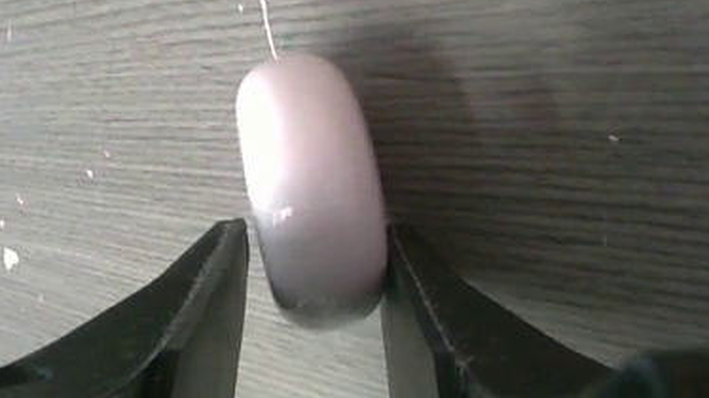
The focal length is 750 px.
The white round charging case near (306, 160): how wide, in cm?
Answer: Around 2.1 cm across.
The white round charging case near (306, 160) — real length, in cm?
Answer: close to 4.5 cm
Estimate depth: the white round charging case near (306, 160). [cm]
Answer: Its depth is about 11.5 cm.
